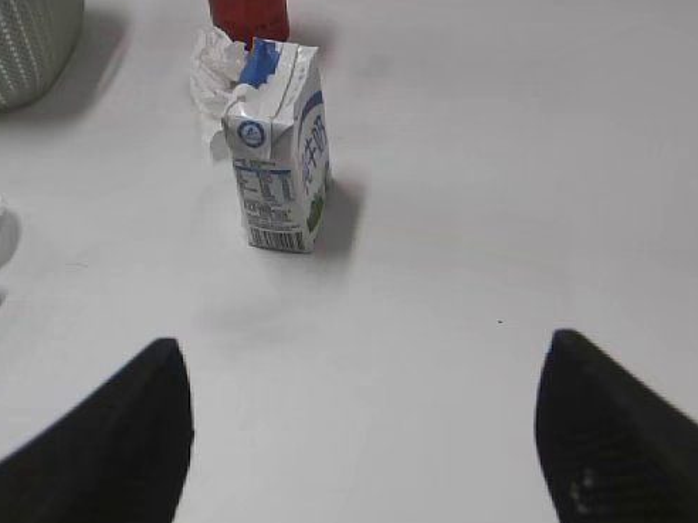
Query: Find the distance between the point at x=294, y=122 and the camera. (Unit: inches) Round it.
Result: 13
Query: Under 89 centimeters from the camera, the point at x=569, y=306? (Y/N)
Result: Y
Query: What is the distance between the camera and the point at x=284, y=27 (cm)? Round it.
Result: 51
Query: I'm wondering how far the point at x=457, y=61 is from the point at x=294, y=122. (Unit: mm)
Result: 212
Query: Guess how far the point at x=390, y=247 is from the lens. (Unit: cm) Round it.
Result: 41
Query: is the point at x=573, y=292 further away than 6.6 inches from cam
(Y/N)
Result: Y
